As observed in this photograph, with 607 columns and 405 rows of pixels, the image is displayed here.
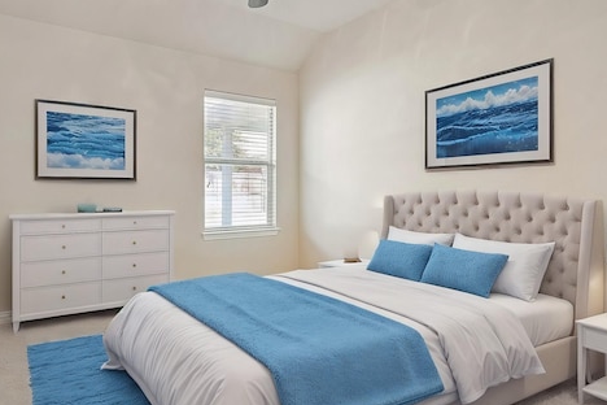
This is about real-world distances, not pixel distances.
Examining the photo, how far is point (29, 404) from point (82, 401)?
0.28 metres

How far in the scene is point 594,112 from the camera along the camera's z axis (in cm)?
288

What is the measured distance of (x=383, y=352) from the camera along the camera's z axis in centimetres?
189

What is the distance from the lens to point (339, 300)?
99.4 inches

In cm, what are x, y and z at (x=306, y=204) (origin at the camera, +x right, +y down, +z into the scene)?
(3, 2, 538)

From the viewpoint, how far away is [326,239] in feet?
16.8

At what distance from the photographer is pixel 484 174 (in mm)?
3502

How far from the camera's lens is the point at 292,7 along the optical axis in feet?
14.2

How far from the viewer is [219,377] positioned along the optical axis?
1.65m

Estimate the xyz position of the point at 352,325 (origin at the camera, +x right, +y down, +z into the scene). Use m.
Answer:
(0.22, 0.58, 2.07)

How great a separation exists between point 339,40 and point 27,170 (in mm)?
3454

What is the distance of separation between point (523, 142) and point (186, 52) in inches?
134

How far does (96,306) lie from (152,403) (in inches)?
74.0

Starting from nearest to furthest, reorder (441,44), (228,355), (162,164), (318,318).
(228,355) → (318,318) → (441,44) → (162,164)

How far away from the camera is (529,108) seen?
319cm

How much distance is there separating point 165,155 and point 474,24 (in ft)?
10.4

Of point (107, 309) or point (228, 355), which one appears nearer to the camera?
point (228, 355)

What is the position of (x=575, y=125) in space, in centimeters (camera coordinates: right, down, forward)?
(178, -51, 297)

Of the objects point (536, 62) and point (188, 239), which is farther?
point (188, 239)

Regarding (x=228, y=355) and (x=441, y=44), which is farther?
(x=441, y=44)

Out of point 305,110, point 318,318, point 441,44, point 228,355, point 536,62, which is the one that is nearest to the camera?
point 228,355

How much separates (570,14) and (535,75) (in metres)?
0.42

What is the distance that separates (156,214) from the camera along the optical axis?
4049 mm
